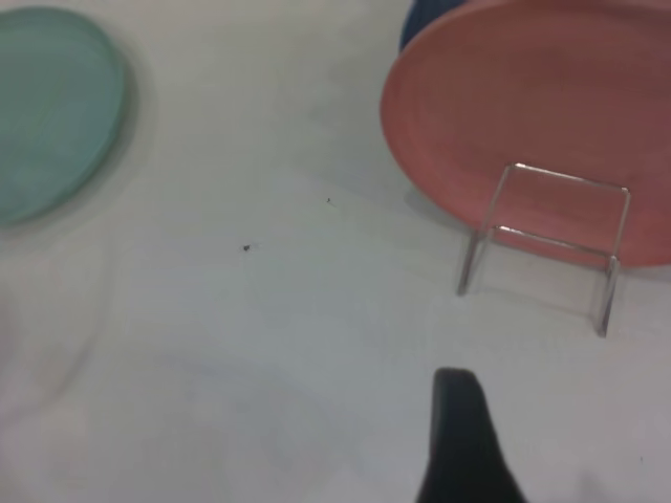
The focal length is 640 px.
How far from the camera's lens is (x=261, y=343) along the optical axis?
42.3cm

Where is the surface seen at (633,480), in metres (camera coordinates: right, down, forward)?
(0.167, 0.123, 0.354)

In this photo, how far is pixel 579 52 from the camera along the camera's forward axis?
0.28 m

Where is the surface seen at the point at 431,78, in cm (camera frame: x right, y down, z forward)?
(5.2, -9.1, 32.5)

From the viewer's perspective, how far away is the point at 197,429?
40.9cm

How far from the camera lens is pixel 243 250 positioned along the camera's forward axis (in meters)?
0.45

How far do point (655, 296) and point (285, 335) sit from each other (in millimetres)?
231

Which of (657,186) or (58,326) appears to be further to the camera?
(58,326)

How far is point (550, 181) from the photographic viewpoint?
0.38 meters

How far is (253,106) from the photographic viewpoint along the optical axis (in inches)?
19.64

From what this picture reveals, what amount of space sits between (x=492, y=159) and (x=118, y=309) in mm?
273

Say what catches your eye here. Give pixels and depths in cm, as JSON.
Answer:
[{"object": "green plate", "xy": [52, 110], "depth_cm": 52.6}, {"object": "pink plate", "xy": [535, 116], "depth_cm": 33.2}]

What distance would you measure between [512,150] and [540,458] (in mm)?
176

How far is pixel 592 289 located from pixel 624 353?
0.04 m

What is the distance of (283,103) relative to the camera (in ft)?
1.62

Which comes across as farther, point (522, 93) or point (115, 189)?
point (115, 189)

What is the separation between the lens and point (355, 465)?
1.255 feet

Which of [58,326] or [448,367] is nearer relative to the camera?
[448,367]
